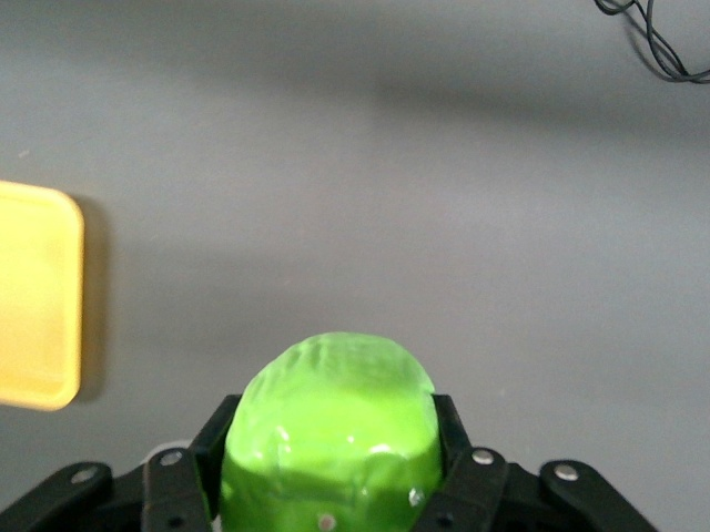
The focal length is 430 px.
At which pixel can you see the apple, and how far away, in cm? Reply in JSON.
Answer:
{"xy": [332, 438], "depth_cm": 11.1}

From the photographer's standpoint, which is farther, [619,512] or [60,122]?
[60,122]

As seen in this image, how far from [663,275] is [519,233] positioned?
0.572 feet

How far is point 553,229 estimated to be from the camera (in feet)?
1.576

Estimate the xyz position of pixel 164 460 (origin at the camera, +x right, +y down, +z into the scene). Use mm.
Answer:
(-50, 50, 111)

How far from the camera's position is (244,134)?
47.1 cm

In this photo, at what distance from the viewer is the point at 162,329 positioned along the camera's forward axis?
1.715 ft

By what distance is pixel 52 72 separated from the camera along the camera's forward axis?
0.465m

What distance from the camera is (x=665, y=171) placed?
463 millimetres

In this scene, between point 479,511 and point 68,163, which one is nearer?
point 479,511

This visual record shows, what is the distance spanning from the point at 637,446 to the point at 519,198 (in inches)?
13.75

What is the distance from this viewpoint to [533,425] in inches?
20.90

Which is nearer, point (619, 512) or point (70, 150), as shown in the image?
point (619, 512)

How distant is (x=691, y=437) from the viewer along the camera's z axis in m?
0.526

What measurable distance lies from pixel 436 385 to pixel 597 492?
0.441 metres

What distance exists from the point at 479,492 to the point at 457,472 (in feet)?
0.035

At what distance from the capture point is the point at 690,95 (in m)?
0.447

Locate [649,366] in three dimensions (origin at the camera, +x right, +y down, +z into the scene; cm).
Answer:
(34.9, 11.8, 50.9)
